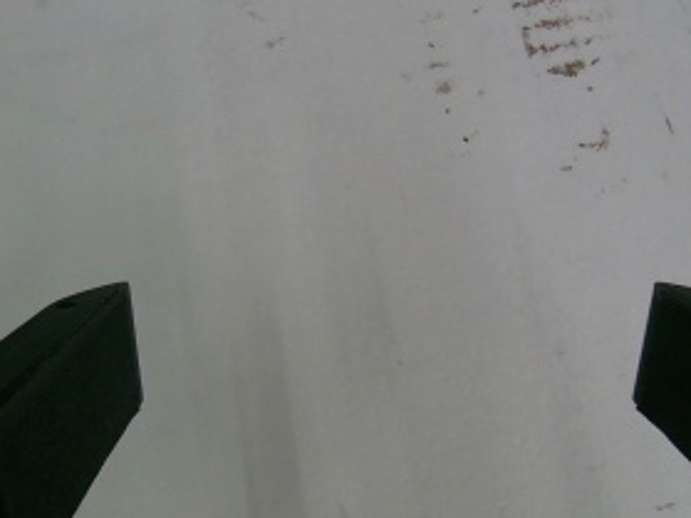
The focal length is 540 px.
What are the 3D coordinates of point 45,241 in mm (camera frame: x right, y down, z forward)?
(-102, -6, 181)

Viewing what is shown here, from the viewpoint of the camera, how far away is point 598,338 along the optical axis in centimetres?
19.6

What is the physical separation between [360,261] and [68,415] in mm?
129

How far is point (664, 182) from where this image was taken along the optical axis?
0.706 ft

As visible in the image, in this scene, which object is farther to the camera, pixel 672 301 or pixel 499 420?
pixel 499 420

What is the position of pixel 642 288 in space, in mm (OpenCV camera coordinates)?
(112, 11, 203)

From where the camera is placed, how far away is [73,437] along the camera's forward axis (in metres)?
0.073

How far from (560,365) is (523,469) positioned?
0.039 metres

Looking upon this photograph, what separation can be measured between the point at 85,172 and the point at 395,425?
13.9cm

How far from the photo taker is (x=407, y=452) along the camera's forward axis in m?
0.178

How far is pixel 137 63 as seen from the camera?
7.87 inches

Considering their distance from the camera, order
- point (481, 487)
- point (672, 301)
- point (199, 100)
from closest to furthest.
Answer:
point (672, 301)
point (481, 487)
point (199, 100)

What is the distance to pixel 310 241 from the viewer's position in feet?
0.629

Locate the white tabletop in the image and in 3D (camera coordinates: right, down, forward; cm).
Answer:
(372, 162), at (1.0, -3.6, 20.2)

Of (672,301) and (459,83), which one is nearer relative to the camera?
(672,301)

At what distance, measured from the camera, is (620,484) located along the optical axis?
18.4cm

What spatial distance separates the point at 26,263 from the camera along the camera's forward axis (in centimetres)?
17.8

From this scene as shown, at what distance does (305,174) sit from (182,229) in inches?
1.90
